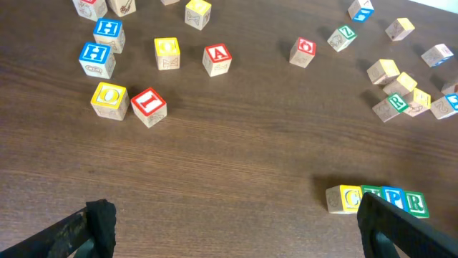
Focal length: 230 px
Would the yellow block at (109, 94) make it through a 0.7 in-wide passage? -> no
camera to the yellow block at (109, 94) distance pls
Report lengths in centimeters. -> 26.3
